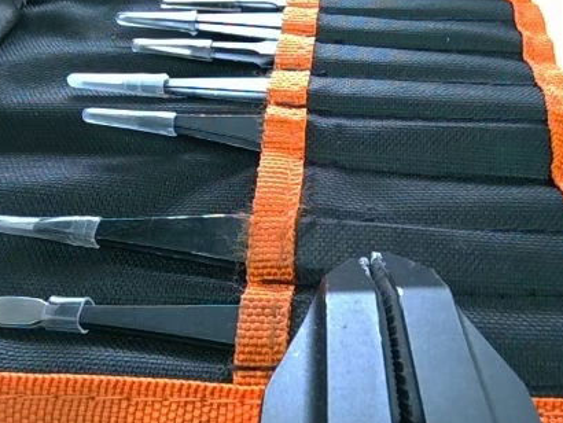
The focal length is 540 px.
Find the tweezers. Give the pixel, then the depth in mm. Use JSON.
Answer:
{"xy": [150, 122], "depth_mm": 135}

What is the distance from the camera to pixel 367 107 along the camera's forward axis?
0.139 m

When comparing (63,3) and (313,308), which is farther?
(63,3)

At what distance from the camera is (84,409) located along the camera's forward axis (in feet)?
0.316

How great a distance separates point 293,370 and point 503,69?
120 millimetres

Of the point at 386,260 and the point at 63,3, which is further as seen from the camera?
the point at 63,3

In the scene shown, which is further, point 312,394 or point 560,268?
point 560,268

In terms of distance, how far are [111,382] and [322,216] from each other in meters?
0.053

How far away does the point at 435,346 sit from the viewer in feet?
0.212

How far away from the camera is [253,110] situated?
0.140m

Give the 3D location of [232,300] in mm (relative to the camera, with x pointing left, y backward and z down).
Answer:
(10, -109, 18)

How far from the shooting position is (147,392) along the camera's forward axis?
90 millimetres

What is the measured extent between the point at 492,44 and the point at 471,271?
8.5 centimetres

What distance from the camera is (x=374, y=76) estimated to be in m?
0.152

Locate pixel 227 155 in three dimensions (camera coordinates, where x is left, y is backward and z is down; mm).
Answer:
(13, -133, -13)

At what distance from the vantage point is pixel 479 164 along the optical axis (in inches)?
5.04

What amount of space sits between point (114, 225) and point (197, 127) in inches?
1.29

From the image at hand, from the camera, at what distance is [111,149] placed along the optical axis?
0.443ft
